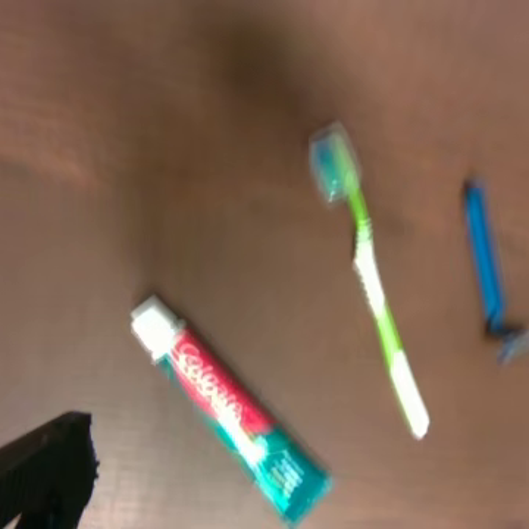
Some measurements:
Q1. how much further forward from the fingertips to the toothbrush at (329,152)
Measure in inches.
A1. 8.9

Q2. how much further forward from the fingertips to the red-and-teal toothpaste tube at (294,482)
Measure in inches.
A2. 4.4

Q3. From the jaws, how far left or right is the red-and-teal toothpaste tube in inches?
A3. left by 0.4

